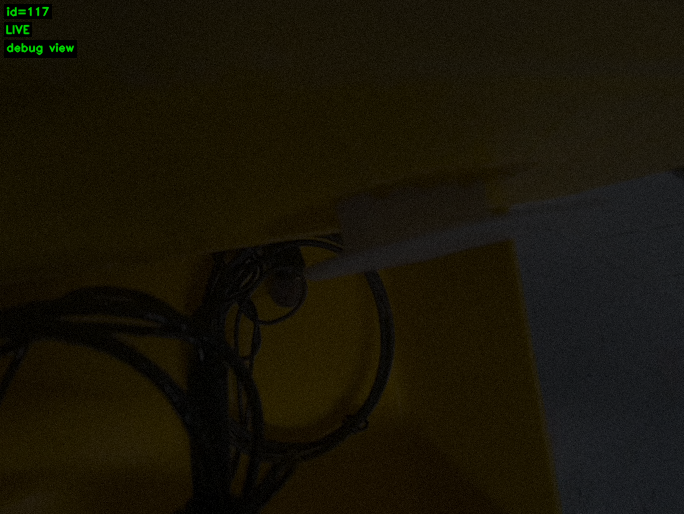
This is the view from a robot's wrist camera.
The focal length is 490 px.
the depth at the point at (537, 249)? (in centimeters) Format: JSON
{"value_cm": 42.7}
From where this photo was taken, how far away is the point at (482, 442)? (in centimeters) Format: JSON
{"value_cm": 18.6}
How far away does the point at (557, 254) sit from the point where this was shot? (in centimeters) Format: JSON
{"value_cm": 44.1}
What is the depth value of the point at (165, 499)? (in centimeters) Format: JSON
{"value_cm": 16.7}
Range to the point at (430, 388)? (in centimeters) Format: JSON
{"value_cm": 19.7}
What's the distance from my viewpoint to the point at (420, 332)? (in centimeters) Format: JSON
{"value_cm": 19.6}
